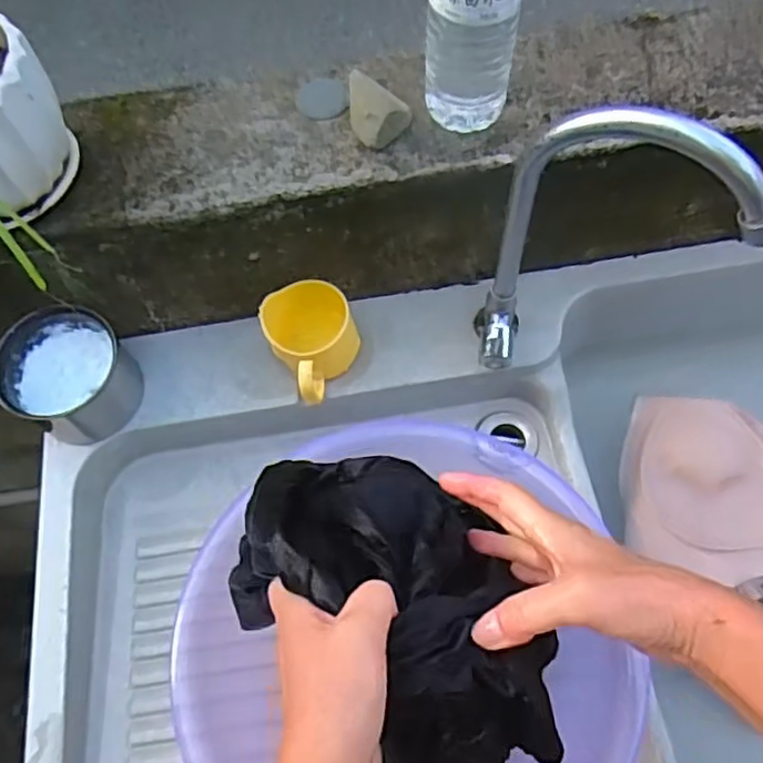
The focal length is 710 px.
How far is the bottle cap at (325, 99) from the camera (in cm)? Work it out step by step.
Edges: (295, 99), (348, 99)
Real size ~ 4.5 cm
Size in the image = 348 - 295 = 53 px
Distance = focal length * real size / size in the image = 710 * 4.5 / 53 = 60.3 cm
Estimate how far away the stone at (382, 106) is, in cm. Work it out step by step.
Edges: (348, 76), (410, 123)
Real size ~ 6.4 cm
Size in the image = sqrt((410 - 348)**2 + (123 - 76)**2) = 78 px
Distance = focal length * real size / size in the image = 710 * 6.4 / 78 = 58.3 cm
